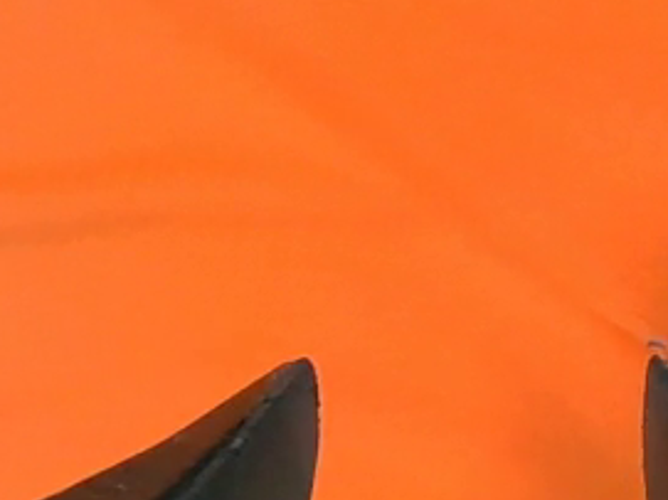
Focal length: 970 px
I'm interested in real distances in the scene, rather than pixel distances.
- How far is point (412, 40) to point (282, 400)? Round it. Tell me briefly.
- Straight-line distance, point (412, 40) to point (282, 400): 0.14 m.
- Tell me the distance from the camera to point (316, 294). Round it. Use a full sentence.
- Point (316, 294) sits 0.27 m from the camera.
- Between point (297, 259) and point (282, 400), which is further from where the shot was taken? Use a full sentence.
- Given point (282, 400) and point (297, 259), the farther one from the lens is point (297, 259).
